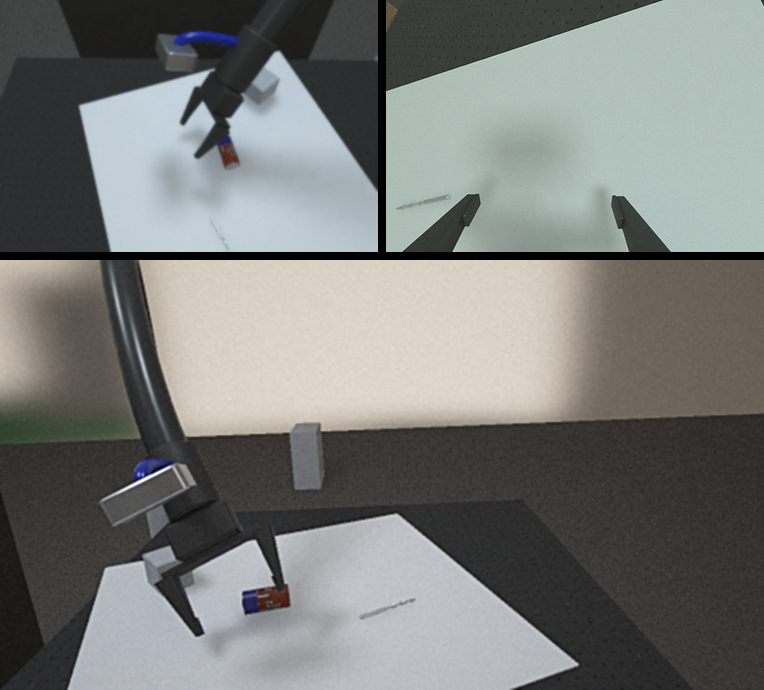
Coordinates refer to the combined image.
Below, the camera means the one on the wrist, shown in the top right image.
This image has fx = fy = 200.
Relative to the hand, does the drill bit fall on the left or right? left
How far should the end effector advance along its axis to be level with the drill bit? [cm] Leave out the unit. 5.9
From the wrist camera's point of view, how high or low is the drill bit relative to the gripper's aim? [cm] 5.6 down
